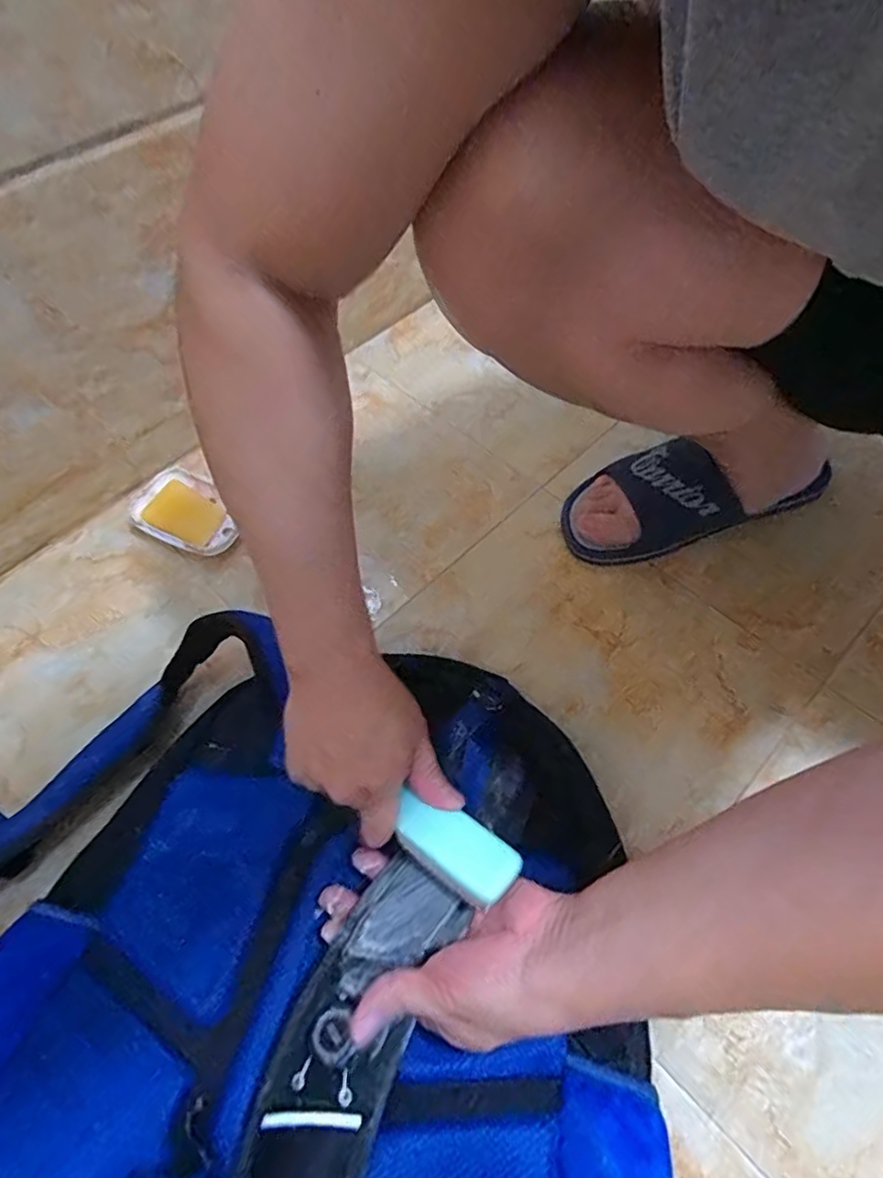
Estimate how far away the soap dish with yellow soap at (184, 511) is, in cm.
59.6
